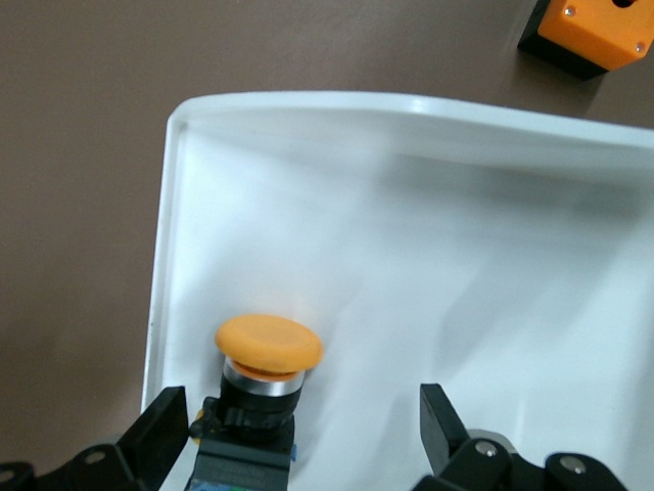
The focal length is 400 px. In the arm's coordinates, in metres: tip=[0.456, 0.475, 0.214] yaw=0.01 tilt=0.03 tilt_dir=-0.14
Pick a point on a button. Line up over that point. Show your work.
Button: at (263, 393)
Where the gripper would land: (303, 391)
Gap right in the picture: about -0.015 m
Gap up in the picture: about 0.007 m
Picture right, in the arm's axes = (cos(yaw), sin(yaw)) = (cos(0.01), sin(0.01)) = (1.000, 0.010)
Picture up, in the arm's axes = (-sin(yaw), cos(yaw)) = (-0.010, 1.000)
Move = gap right * picture right + gap up * picture up = -0.015 * (1.000, 0.010) + 0.007 * (-0.010, 1.000) = (-0.015, 0.007) m
Target = tip + move = (0.456, 0.475) + (-0.015, 0.007) = (0.441, 0.482) m
Length of the move = sqrt((-0.015)^2 + 0.007^2) = 0.017 m
Lined up before moving (within 0.02 m)? 0.017 < 0.02, so yes
